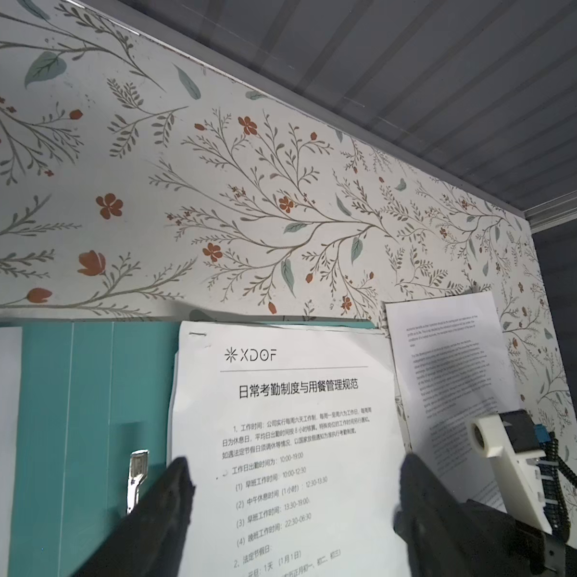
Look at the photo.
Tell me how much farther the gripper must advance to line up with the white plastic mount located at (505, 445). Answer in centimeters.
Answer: 12.6 centimeters along the approach axis.
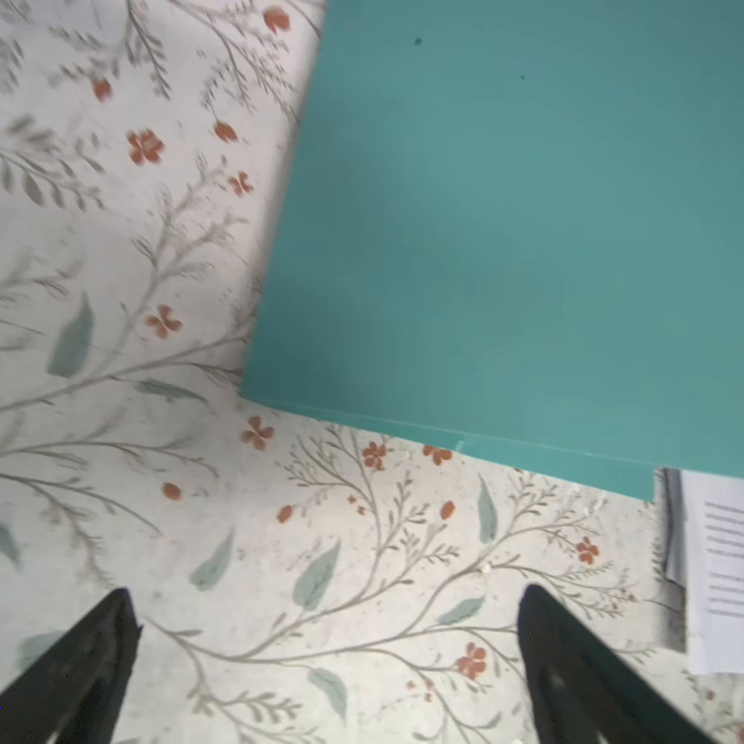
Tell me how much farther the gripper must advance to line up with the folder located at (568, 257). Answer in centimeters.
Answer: 11.5 centimeters along the approach axis.
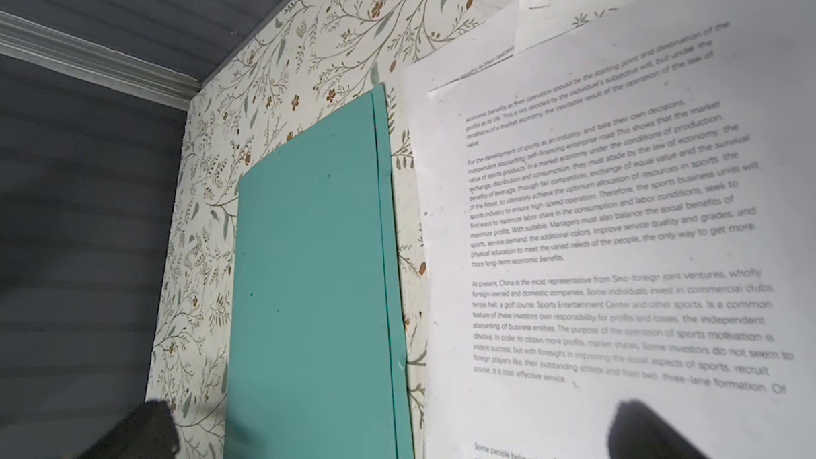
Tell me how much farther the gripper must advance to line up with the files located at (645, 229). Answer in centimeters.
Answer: 11.2 centimeters along the approach axis.
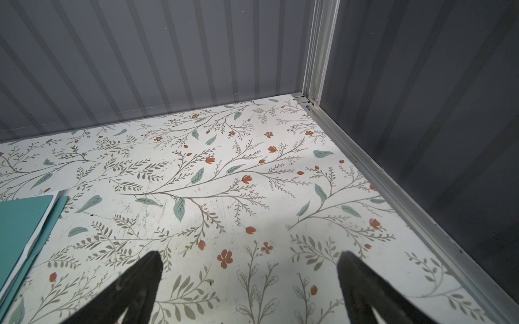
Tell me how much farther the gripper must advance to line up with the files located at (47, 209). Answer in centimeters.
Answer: 12.9 centimeters along the approach axis.
